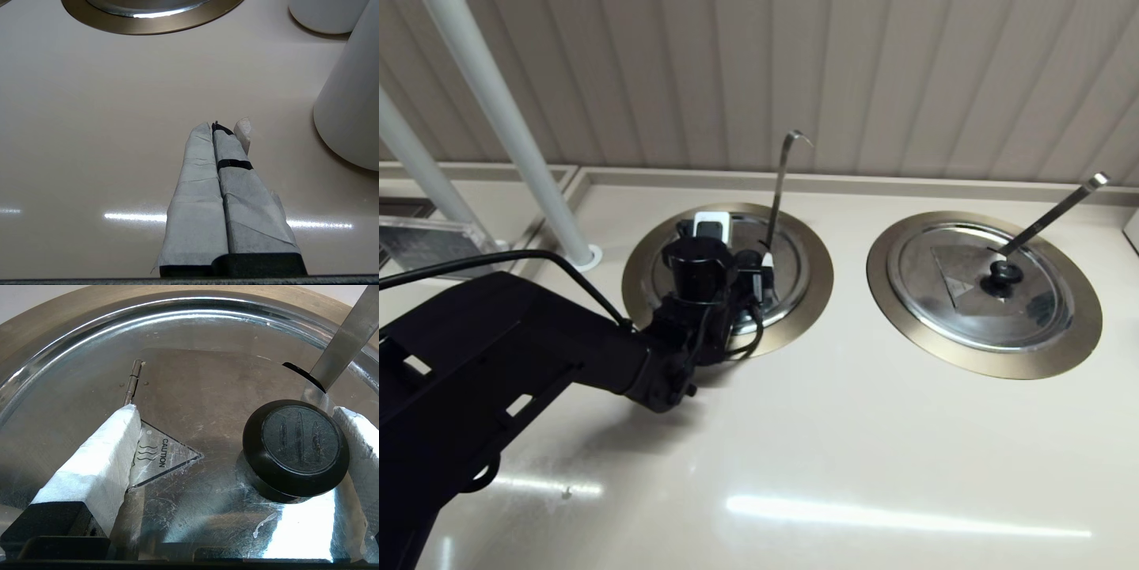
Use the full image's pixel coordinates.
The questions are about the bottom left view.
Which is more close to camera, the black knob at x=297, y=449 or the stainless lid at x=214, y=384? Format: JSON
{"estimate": "black knob"}

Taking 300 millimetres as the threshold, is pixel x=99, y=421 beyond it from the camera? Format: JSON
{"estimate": false}

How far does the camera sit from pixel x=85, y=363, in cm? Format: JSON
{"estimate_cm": 16.3}

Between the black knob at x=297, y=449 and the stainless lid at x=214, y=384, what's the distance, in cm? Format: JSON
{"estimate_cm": 6.7}

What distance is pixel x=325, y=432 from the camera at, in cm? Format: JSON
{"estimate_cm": 10.6}

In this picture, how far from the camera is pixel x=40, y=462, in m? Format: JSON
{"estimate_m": 0.132}

